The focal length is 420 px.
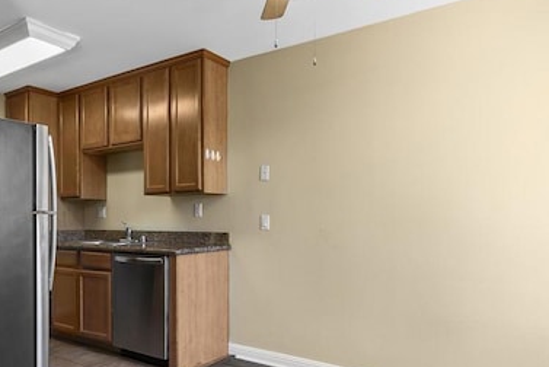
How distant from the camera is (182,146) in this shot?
354cm

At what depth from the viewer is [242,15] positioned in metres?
2.88

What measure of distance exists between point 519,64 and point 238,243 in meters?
2.30

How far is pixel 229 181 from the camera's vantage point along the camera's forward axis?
144 inches

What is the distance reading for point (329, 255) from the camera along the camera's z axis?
3.10 m

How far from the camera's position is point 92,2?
104 inches

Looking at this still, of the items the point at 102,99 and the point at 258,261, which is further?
the point at 102,99

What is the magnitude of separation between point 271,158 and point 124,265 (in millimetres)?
1483

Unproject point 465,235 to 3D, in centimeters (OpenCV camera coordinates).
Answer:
(115, 32, 263)

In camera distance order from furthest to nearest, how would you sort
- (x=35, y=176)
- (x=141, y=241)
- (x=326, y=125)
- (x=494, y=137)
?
(x=141, y=241) > (x=326, y=125) > (x=494, y=137) > (x=35, y=176)

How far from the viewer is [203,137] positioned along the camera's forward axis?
346 cm

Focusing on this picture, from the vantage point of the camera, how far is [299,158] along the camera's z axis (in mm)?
3300

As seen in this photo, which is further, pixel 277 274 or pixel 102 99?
pixel 102 99

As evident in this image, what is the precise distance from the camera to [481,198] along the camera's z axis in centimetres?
260

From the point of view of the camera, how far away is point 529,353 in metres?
2.40

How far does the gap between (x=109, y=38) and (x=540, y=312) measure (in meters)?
3.36

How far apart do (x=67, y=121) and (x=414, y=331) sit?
3918mm

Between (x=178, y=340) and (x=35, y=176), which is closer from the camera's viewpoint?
(x=35, y=176)

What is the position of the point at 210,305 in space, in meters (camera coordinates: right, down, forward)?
(-0.53, 1.00, 3.32)

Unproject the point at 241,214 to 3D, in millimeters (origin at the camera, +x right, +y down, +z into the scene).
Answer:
(-298, 276, 3563)

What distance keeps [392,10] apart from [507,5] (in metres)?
0.64

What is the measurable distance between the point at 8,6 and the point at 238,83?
1728 millimetres

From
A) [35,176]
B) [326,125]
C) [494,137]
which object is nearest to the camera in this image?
[35,176]
